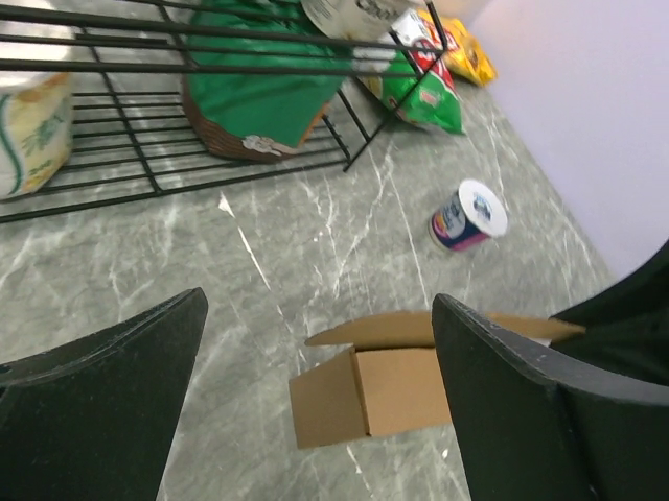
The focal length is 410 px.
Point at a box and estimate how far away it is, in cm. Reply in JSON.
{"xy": [379, 388], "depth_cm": 24.9}
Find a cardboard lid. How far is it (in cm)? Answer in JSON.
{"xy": [398, 329], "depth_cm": 24.2}
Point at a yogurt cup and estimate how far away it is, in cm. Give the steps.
Location: (473, 218)
Edges: (448, 248), (494, 195)
Size in the image = sqrt((494 - 448)^2 + (248 - 195)^2) = 70 px
Physical size: about 8.0 cm
Distance = focal length * physical size / size in the image = 410 * 8.0 / 70 = 46.9 cm
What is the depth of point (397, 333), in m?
0.250
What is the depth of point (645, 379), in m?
0.280
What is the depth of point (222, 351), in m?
0.305
